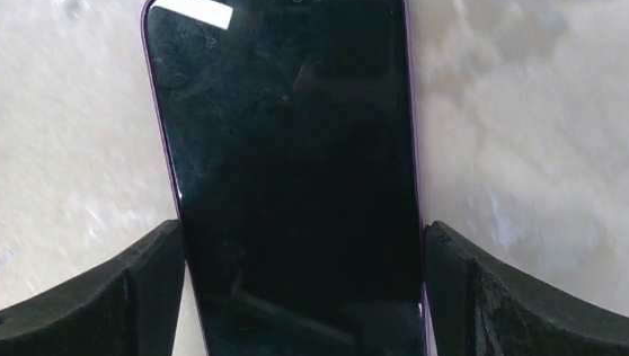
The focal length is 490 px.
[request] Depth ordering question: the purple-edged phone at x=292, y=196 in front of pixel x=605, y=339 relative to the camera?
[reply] No
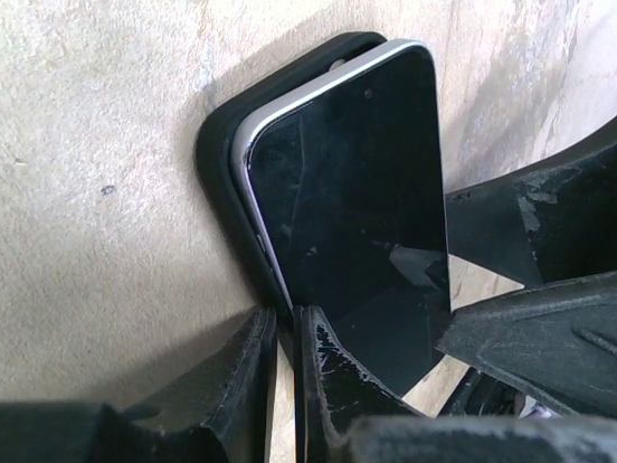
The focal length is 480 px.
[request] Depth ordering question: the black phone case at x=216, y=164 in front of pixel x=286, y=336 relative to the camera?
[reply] Yes
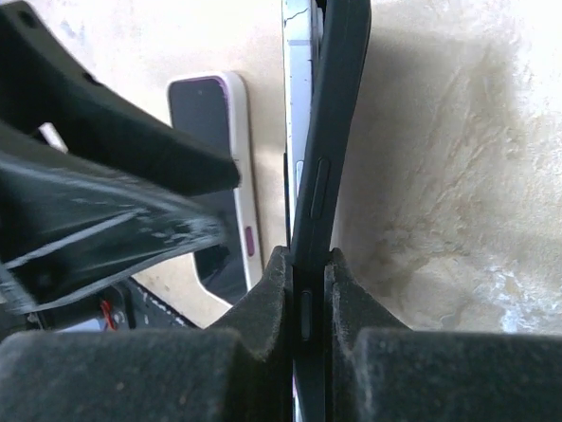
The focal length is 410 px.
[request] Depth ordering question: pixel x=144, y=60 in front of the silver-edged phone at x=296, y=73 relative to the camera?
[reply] No
